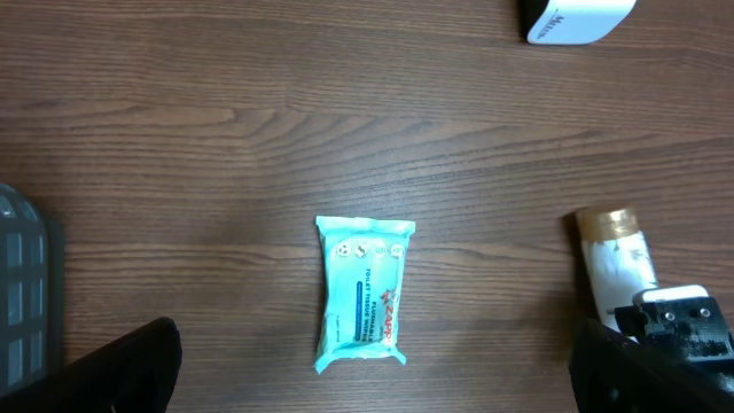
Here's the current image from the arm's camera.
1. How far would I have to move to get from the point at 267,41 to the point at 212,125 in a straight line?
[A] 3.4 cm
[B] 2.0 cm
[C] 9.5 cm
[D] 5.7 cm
[C]
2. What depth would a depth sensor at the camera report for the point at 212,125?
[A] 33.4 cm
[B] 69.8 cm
[A]
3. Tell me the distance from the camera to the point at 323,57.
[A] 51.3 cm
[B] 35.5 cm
[B]
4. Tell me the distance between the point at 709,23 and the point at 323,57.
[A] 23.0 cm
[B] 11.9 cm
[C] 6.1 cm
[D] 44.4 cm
[D]
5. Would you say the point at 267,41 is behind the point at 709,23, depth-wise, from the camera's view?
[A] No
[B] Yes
[A]
